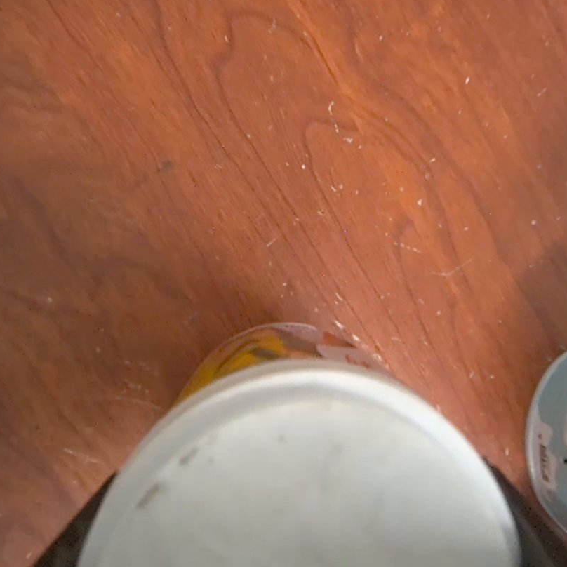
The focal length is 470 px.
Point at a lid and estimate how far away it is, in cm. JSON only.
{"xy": [305, 499], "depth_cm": 6.6}
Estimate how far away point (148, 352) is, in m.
0.15
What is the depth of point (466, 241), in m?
0.19
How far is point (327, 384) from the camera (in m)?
0.07
